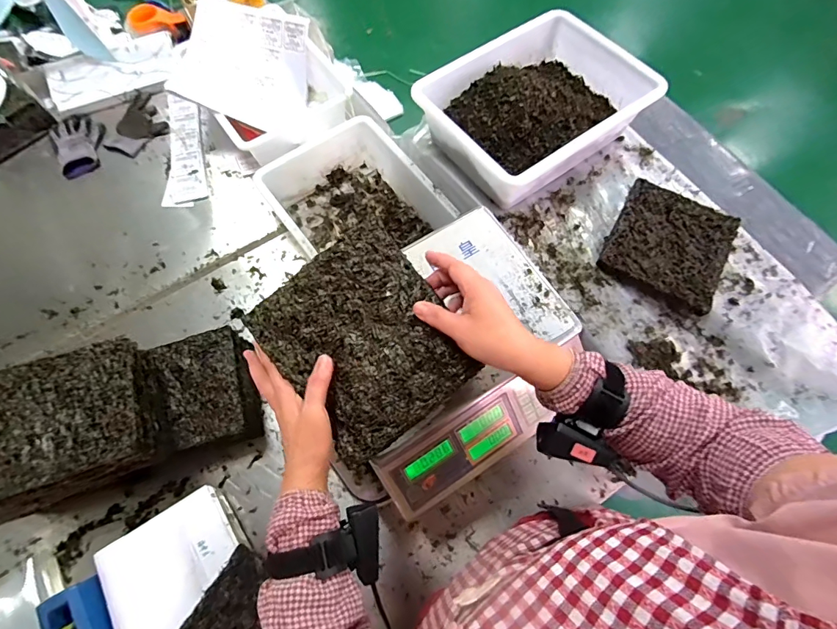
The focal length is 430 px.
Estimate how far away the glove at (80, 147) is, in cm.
102.3
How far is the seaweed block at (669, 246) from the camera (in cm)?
73.2
